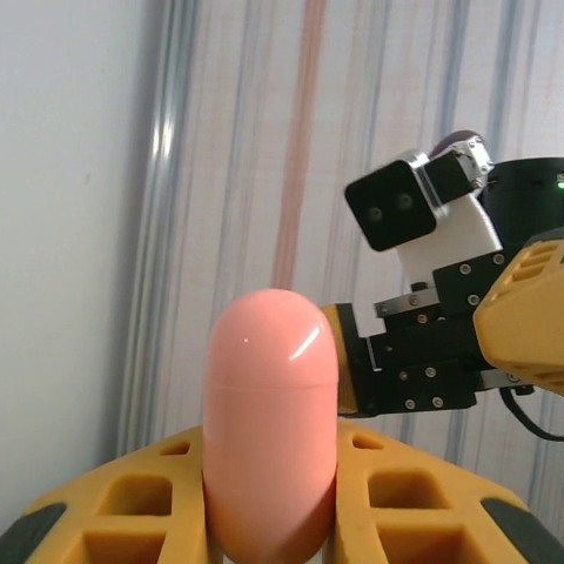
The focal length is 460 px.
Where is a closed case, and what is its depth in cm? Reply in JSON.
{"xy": [269, 435], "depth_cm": 6.2}
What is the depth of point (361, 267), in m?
0.735
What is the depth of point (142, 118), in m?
0.865
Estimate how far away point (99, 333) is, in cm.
83.7
